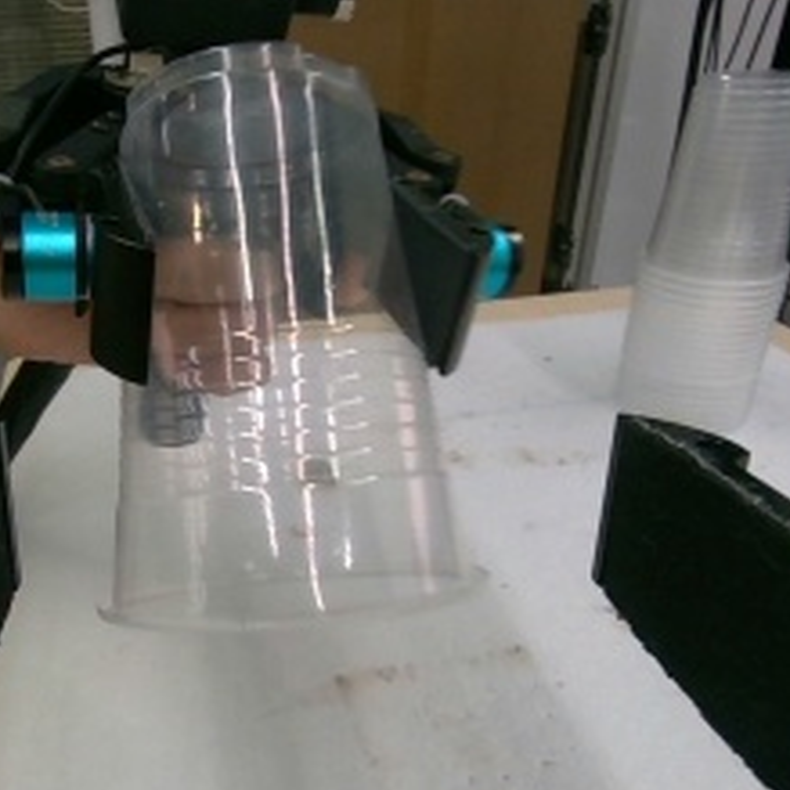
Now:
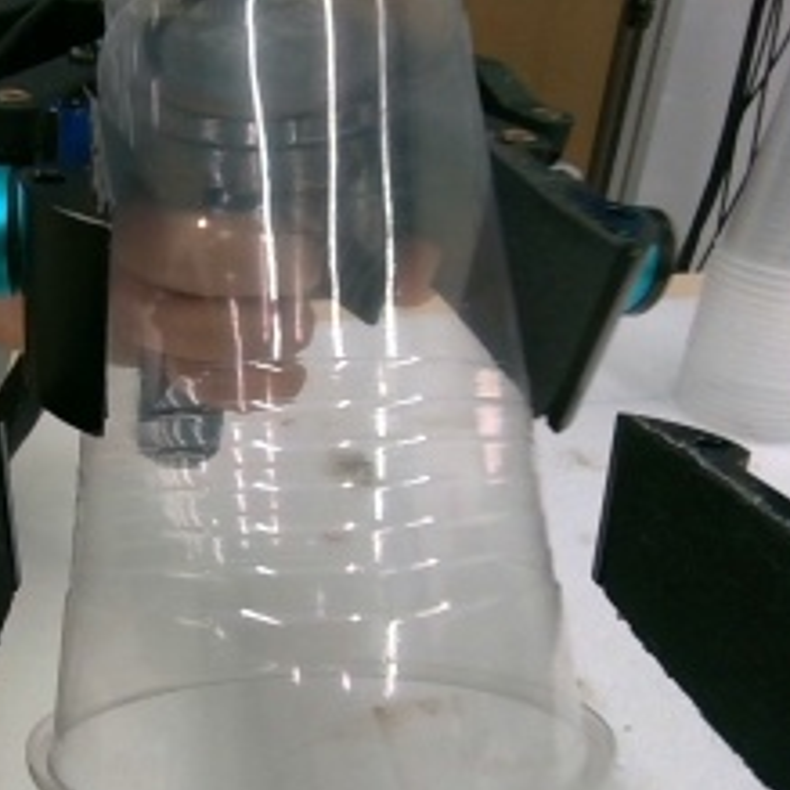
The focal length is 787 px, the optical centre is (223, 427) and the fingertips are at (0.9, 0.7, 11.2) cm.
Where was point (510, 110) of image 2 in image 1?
[415, 155]
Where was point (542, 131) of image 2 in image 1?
[436, 171]
